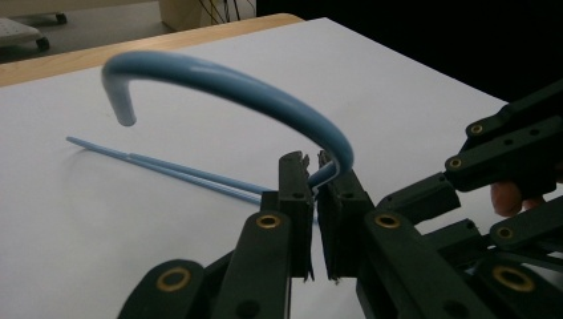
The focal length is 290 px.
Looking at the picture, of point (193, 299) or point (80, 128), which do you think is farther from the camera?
point (80, 128)

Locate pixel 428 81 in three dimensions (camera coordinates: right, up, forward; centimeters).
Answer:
(21.6, 11.5, 42.3)

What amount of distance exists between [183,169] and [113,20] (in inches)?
78.15

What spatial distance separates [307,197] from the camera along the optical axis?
7.9 cm

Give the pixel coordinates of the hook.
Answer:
[219,80]

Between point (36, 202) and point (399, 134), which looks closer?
point (36, 202)

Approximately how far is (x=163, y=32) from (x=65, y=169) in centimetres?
178.6

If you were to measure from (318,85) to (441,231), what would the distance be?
29.5 centimetres

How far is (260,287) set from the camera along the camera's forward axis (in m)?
0.05

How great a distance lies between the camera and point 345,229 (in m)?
0.08

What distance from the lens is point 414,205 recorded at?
146mm

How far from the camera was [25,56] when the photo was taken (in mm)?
1350

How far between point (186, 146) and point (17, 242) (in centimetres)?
13.2

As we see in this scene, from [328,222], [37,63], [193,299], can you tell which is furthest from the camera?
[37,63]

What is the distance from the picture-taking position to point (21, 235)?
187mm

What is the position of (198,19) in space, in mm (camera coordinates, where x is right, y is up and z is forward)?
(-454, 762, 1559)

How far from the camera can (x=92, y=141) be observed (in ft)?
0.83

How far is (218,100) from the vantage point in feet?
1.06
